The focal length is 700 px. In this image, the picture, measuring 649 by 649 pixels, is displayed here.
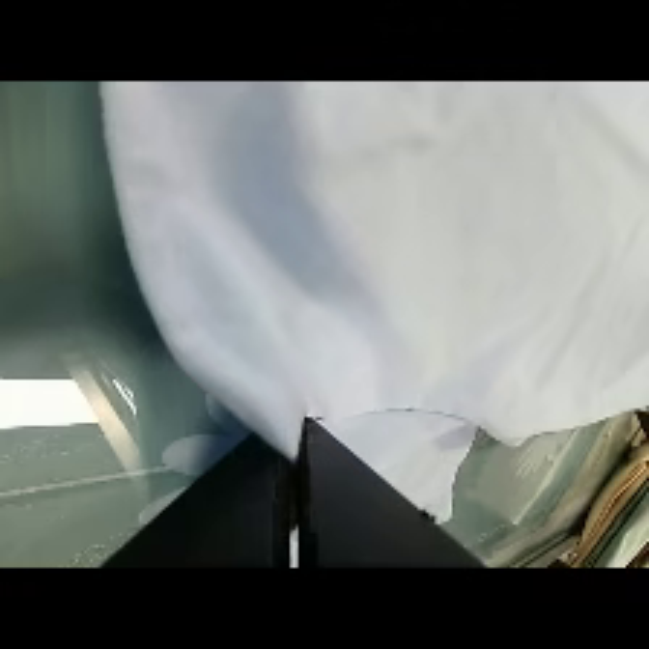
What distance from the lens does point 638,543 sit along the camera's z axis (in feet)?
2.73

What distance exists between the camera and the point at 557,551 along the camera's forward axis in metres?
0.77
